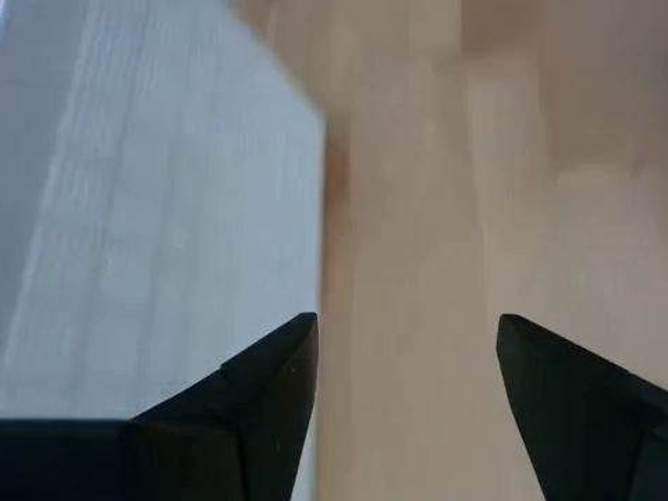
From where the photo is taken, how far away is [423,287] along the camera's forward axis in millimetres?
294

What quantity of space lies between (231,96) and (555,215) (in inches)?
8.04

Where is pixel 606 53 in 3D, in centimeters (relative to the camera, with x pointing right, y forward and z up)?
(17.2, 27.4, 12.5)

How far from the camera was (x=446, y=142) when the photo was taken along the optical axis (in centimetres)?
31.7

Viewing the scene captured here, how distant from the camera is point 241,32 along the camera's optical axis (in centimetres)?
28.6

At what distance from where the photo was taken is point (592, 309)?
0.238 m

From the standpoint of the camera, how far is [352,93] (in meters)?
0.384

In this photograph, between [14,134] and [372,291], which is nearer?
[14,134]

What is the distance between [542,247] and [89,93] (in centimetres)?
24.1

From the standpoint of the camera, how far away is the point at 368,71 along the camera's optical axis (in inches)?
15.05

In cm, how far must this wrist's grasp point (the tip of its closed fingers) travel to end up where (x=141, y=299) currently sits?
12.8

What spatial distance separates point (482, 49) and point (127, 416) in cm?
32.0

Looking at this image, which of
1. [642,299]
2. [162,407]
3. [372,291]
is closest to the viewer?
[162,407]

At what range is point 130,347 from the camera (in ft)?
0.604

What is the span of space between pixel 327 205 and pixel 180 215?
0.518 ft

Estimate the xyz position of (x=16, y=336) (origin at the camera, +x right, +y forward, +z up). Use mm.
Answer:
(-101, 148, -27)

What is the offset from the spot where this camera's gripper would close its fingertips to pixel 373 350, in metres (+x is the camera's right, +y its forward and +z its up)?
(0.010, 0.190, -0.046)

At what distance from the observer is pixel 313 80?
1.373 ft

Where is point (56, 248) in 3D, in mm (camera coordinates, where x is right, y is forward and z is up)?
(-97, 163, 1)

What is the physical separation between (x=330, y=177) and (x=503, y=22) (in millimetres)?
172

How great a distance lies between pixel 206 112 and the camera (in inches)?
9.69

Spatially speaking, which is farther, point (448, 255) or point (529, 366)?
point (448, 255)

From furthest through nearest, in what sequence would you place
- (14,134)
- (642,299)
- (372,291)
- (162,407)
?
(372,291) > (642,299) > (14,134) > (162,407)

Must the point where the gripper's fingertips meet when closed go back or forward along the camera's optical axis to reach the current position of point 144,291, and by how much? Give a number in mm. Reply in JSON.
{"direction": "forward", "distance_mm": 86}

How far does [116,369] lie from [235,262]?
8.8 centimetres

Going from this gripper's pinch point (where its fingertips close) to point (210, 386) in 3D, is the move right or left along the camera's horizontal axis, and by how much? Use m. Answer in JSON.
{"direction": "left", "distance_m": 0.036}
